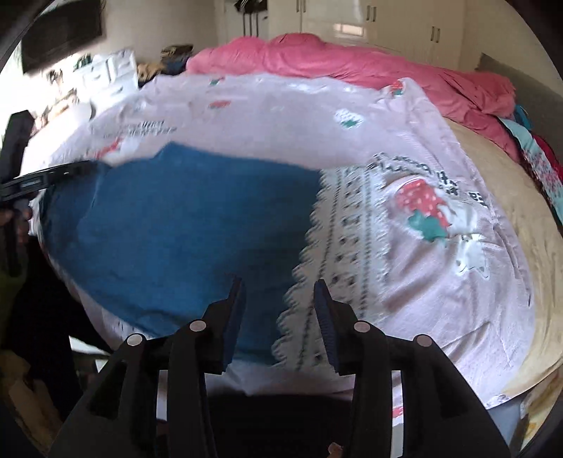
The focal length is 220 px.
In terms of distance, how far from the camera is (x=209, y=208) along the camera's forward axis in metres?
0.21

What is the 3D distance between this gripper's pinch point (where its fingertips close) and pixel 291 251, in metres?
0.05

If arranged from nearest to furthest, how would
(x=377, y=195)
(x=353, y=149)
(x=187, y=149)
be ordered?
(x=377, y=195), (x=187, y=149), (x=353, y=149)

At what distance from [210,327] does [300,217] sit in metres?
0.14

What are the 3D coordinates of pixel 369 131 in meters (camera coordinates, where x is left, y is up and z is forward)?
(-0.166, 0.186, 0.343)

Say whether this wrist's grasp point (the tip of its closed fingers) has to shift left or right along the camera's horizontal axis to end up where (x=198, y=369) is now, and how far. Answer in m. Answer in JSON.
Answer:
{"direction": "left", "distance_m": 0.026}

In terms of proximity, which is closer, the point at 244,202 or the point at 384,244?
the point at 384,244

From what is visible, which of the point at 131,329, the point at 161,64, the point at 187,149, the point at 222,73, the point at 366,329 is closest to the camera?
the point at 366,329

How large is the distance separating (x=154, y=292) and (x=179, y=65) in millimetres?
2524

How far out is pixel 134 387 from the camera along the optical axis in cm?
4.1

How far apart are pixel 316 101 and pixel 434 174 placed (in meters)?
0.32

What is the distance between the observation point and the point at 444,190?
0.820 feet

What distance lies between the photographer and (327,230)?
181 mm

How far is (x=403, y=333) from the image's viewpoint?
13.3 centimetres

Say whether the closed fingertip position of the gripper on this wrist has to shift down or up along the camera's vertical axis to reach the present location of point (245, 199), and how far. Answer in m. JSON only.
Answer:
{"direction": "up", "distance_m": 0.069}

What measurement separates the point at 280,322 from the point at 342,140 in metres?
0.30

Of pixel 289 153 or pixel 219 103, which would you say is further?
pixel 219 103

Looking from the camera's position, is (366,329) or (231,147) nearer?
(366,329)

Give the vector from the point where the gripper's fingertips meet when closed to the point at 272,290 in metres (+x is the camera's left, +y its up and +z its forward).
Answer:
(0.006, -0.006, 0.026)

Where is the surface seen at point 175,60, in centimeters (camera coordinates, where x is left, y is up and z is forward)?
(110.0, 181.9, 153.1)

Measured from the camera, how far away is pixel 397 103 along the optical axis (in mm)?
419

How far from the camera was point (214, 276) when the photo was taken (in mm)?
164

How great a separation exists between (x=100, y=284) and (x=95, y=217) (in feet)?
0.33

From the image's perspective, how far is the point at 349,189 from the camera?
21.2 centimetres

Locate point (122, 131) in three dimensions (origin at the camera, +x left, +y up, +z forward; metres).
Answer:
(0.396, 0.254, 0.391)

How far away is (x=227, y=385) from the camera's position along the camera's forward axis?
0.14 meters
